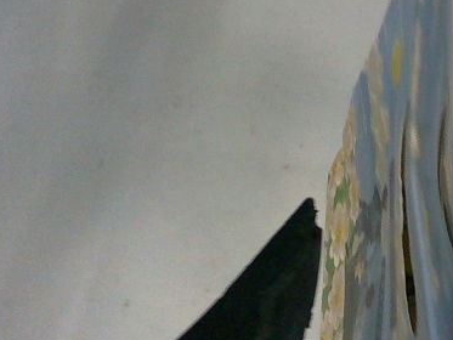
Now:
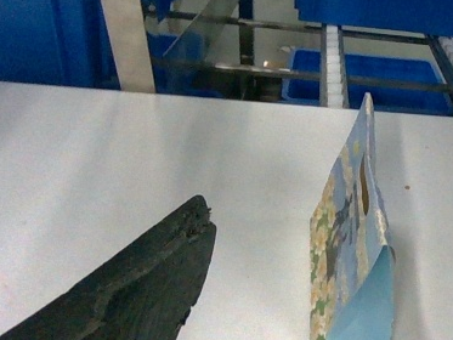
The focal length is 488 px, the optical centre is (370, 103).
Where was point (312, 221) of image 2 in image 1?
[330, 182]
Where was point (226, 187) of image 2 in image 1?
[182, 105]
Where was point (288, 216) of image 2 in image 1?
[288, 165]
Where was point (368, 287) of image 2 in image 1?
out of view
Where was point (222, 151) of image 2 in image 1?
[183, 34]
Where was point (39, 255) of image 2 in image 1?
out of view
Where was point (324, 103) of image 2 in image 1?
out of view
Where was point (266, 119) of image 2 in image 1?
out of view
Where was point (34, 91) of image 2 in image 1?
out of view
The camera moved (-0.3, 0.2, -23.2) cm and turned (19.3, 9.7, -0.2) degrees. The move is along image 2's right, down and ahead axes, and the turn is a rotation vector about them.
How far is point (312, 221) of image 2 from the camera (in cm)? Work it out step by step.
In image 1: (330, 182)
Lens distortion: small
Without the rotation = (330, 182) rotated by (-19.3, -9.7, 0.2) degrees = (233, 374)
Disparity in y = 374 - 221 = 153 px
Pixels from centre = 374 - 103 = 271 px
Depth = (focal length * move down - pixels from centre * move ahead) / disparity = (488 * 0.2 - 271 * (-23.2)) / 153 = (97.6 - (-6287.2)) / 153 = 6384.8 / 153 = 41.7 cm
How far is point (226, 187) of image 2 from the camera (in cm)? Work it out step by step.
In image 1: (182, 105)
Lens distortion: small
Without the rotation = (182, 105) rotated by (-19.3, -9.7, 0.2) degrees = (62, 284)
Disparity in x = 62 - 226 = -164 px
Pixels from centre = 62 - 370 = -308 px
Depth = (focal length * move right - pixels from centre * move ahead) / disparity = (488 * (-0.3) - (-308) * (-23.2)) / (-164) = (-146.4 - 7145.6) / (-164) = -7292 / (-164) = 44.5 cm
